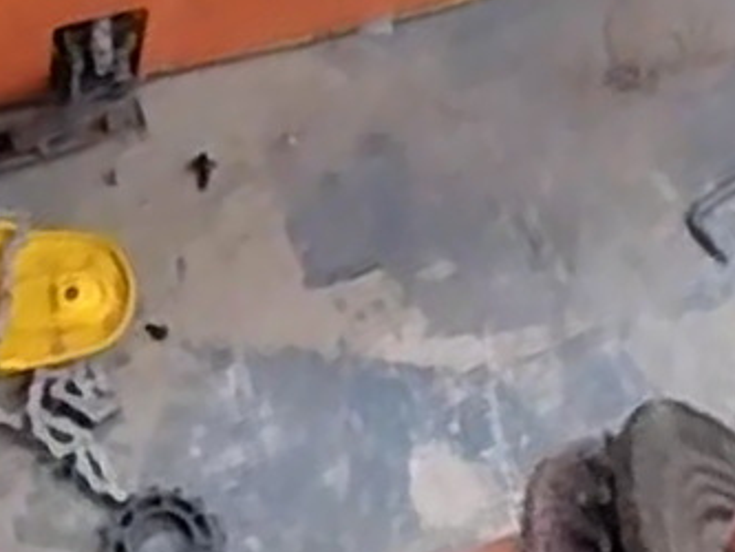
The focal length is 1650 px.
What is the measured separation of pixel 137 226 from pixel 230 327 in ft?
0.272

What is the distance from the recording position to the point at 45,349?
0.905 metres

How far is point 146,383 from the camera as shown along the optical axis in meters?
0.914

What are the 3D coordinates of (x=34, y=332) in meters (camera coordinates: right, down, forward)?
(-0.183, 0.031, 0.909)

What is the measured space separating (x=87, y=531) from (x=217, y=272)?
172 millimetres

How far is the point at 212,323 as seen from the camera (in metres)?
0.942

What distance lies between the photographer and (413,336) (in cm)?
94.7

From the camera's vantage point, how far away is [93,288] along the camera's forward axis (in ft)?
3.055

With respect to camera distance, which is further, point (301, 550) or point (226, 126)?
point (226, 126)

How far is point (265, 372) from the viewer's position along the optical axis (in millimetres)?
931

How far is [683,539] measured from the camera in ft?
0.936

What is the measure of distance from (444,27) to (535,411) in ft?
0.914

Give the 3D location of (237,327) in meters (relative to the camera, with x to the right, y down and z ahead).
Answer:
(-0.074, 0.029, 0.943)

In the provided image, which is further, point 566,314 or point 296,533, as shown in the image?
point 566,314

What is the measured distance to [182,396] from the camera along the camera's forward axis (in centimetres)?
91.3

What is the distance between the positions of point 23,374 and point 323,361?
0.168 m

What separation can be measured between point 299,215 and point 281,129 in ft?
0.223

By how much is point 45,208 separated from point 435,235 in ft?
0.751

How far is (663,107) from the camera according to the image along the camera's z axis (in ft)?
3.466

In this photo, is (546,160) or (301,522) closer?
(301,522)

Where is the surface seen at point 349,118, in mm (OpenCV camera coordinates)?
(-11, -98, 1017)
